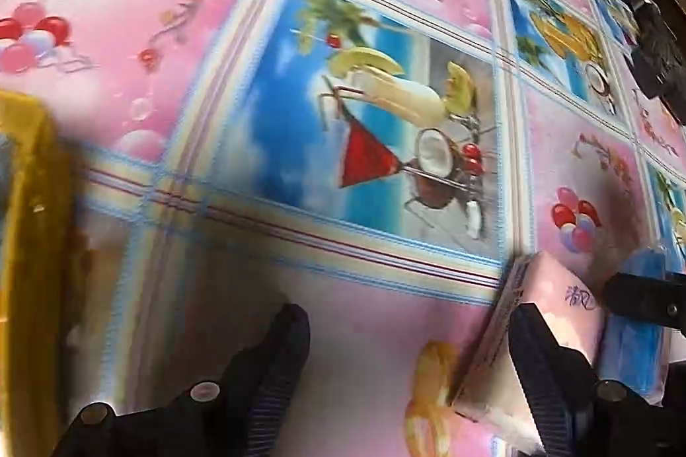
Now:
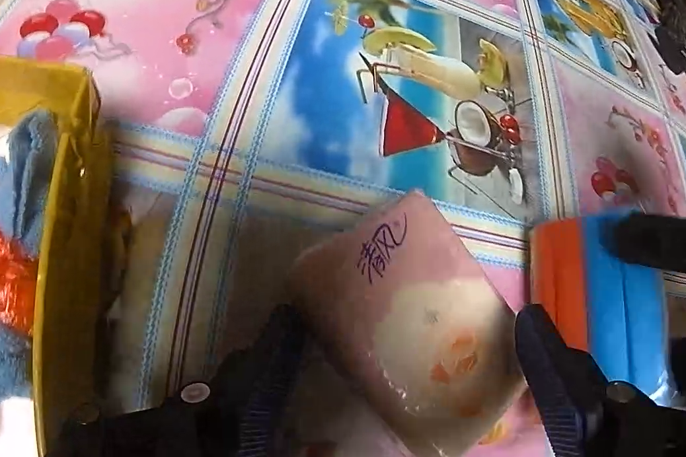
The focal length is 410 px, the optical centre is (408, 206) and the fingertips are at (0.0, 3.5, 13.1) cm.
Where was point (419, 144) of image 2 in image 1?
[377, 175]
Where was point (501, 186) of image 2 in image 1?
[458, 220]
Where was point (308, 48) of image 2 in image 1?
[271, 68]
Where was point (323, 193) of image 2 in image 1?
[278, 225]
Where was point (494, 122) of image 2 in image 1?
[456, 152]
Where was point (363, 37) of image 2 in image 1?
[329, 58]
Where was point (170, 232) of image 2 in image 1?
[126, 260]
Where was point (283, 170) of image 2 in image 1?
[238, 200]
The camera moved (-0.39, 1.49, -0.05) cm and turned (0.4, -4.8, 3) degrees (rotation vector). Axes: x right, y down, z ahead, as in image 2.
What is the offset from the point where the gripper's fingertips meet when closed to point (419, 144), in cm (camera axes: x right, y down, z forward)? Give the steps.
Same point in image 1: (377, 175)
Lens distortion: small
With the camera's turn undone = (377, 175) rotated by (-0.4, 4.8, -3) degrees = (410, 179)
Parallax in y = 179 - 144 = 35 px
Pixels from centre = 179 - 206 = -27 px
Depth = (focal length * move down - pixels from centre * move ahead) / parallax = (410 * 1.49 - (-27) * (-0.05)) / 35 = (610.9 - 1.35) / 35 = 609.55 / 35 = 17.4 cm
Right of the camera = (x - centre x) * depth / focal length = (419 - 408) * 17.4 / 410 = 0.5 cm
Down from the camera = (y - centre y) * depth / focal length = (144 - 206) * 17.4 / 410 = -2.6 cm
Offset = (right, down, depth) - fingertips = (0.5, -2.6, 17.4) - (0.0, 3.5, 13.1) = (0.5, -6.1, 4.3) cm
Between the fingers? no
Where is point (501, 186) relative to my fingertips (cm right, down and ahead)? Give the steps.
Same point in image 1: (458, 220)
Lens distortion: small
With the camera's turn undone = (458, 220) rotated by (-0.4, 4.8, -3) degrees = (494, 220)
Parallax in y = 220 - 186 = 34 px
Pixels from centre = 220 - 206 = 14 px
Depth = (focal length * move down - pixels from centre * move ahead) / parallax = (410 * 1.49 - 14 * (-0.05)) / 34 = (610.9 - (-0.7)) / 34 = 611.6 / 34 = 18.0 cm
Right of the camera = (x - centre x) * depth / focal length = (501 - 408) * 18.0 / 410 = 4.1 cm
Down from the camera = (y - centre y) * depth / focal length = (186 - 206) * 18.0 / 410 = -0.9 cm
Offset = (right, down, depth) - fingertips = (4.1, -0.9, 18.0) - (0.0, 3.5, 13.1) = (4.1, -4.4, 4.9) cm
Between the fingers? no
